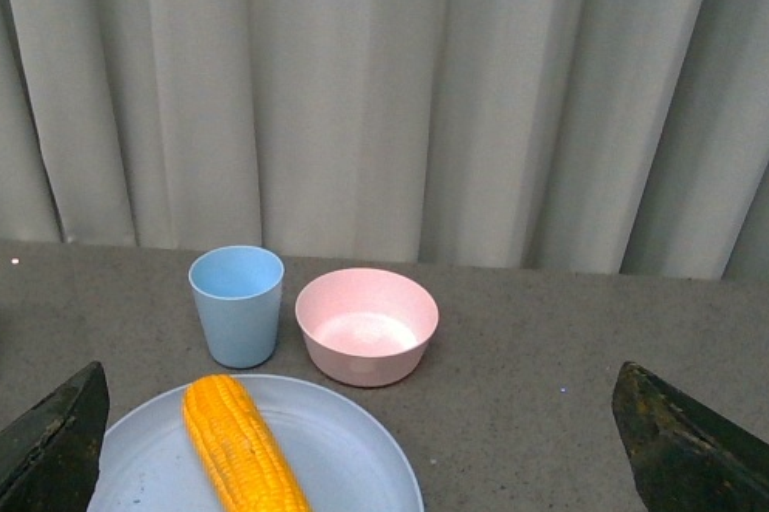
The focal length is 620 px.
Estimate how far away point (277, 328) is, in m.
0.530
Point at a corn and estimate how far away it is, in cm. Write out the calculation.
Location: (249, 475)
Endpoints: (220, 500), (287, 464)
Span in pixels = sqrt((287 - 220)^2 + (500 - 464)^2) = 76 px
Actual span: about 4.6 cm
Distance from the camera = focal length * actual span / span in pixels = 620 * 4.6 / 76 = 37.5 cm
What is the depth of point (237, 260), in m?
0.537
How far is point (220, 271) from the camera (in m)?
0.534
